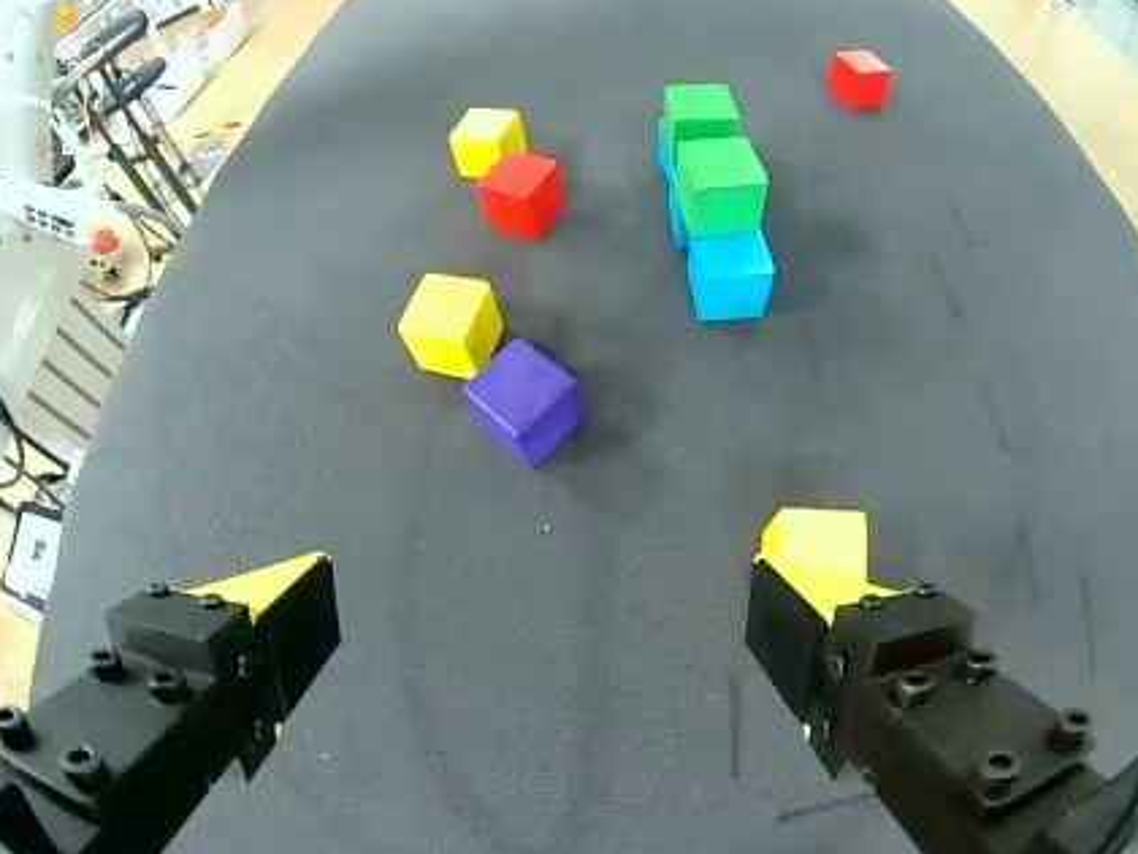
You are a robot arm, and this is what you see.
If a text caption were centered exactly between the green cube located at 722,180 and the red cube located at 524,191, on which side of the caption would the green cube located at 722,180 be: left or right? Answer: right
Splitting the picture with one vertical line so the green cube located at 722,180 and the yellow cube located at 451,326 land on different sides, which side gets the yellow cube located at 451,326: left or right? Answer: left
